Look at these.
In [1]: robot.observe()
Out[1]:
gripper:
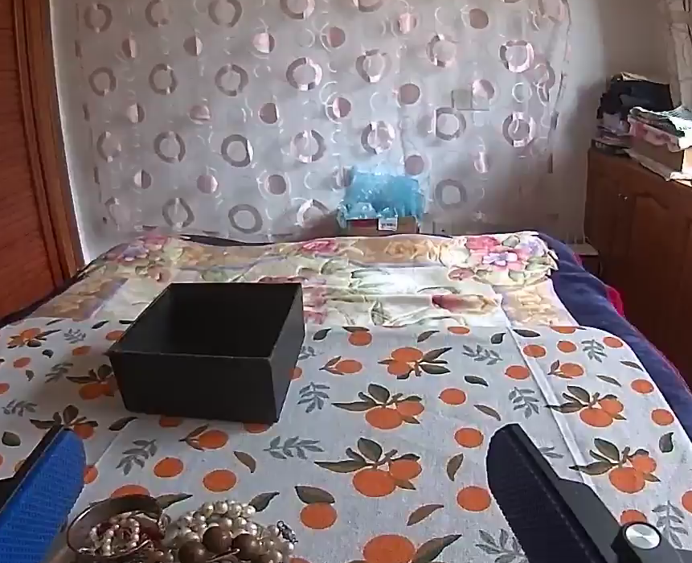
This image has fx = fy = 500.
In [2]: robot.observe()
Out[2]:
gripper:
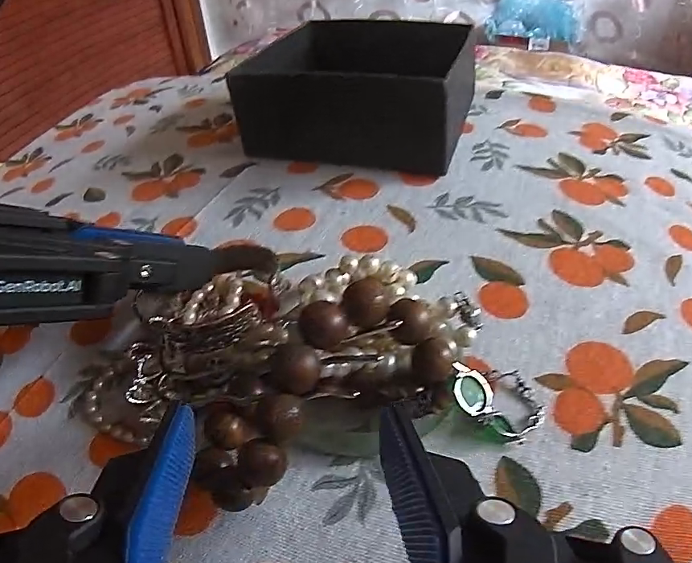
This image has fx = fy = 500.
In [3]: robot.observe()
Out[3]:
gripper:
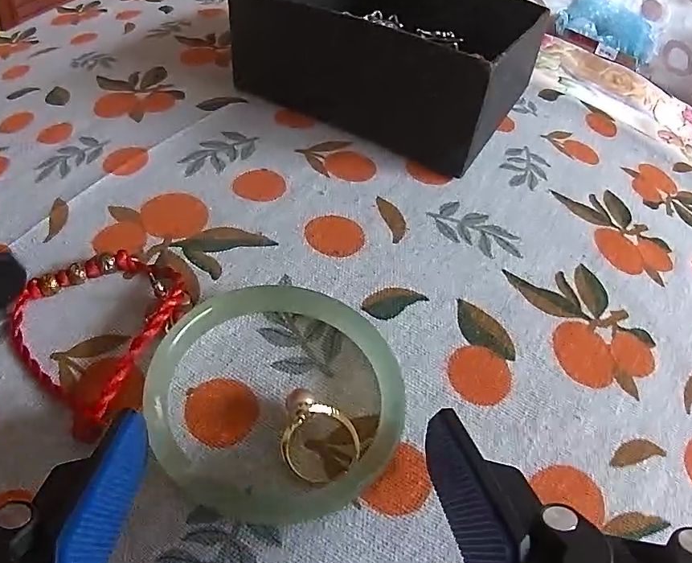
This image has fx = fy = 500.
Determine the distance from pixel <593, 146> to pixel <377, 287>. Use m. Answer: Pixel <593, 146> and pixel <377, 287> sit about 0.17 m from each other.
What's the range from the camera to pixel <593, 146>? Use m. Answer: Looking through the camera, pixel <593, 146> is about 0.25 m away.
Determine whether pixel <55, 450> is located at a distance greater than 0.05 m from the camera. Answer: yes
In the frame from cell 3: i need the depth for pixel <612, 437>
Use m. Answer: Pixel <612, 437> is at a depth of 0.14 m.
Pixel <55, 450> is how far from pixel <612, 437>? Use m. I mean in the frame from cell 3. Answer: Between pixel <612, 437> and pixel <55, 450>, the distance is 0.17 m.
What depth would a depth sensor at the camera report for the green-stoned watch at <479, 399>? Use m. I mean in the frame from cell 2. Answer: The range from the camera to the green-stoned watch at <479, 399> is 0.15 m.
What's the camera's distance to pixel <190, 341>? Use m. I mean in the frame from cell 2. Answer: The range from the camera to pixel <190, 341> is 0.16 m.
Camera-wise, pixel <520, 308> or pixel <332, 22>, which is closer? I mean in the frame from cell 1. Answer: Comparing how far pixel <520, 308> and pixel <332, 22> are from the camera, the nearer is pixel <520, 308>.
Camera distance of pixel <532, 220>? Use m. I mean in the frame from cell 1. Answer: The depth of pixel <532, 220> is 2.17 m.
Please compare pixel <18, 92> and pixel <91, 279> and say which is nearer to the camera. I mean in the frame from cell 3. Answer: When pixel <18, 92> and pixel <91, 279> are compared by distance to the camera, the closer is pixel <91, 279>.
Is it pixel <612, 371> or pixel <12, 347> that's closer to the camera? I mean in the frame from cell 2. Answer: In the depth comparison of pixel <612, 371> and pixel <12, 347>, the closer one is pixel <612, 371>.
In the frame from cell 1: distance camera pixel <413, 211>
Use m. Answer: The depth at pixel <413, 211> is 2.09 m.
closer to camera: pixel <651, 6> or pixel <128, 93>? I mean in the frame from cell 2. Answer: Between pixel <651, 6> and pixel <128, 93>, the one that comes first in depth is pixel <128, 93>.
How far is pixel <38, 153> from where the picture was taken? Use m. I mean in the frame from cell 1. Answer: The camera sees pixel <38, 153> at a depth of 1.21 m.
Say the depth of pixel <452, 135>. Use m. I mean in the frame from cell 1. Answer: Seen from the camera, pixel <452, 135> lies at a depth of 2.08 m.
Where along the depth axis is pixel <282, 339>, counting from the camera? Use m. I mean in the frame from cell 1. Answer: Measured from the camera, pixel <282, 339> is 0.36 m away.
